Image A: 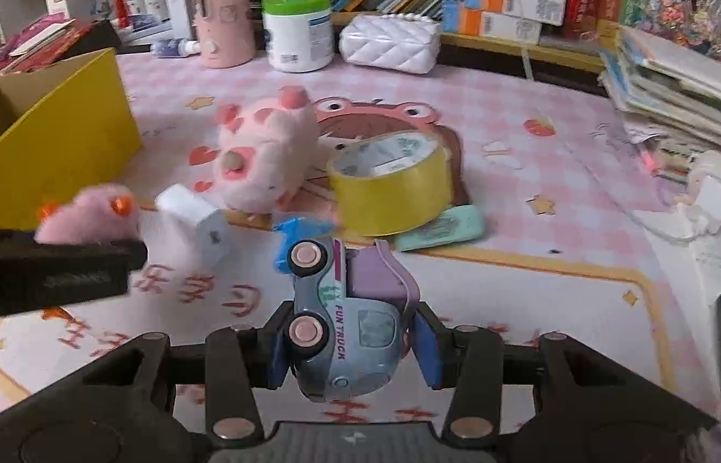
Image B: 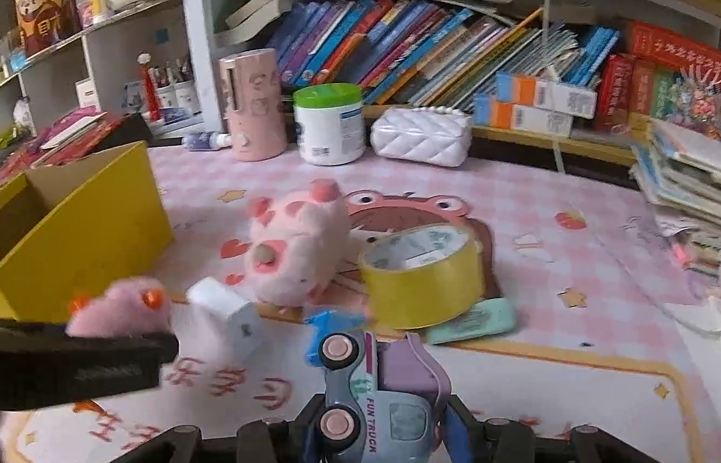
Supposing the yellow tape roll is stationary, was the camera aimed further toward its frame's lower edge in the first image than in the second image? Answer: Yes
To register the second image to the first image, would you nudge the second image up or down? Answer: Up
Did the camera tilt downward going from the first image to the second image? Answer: No
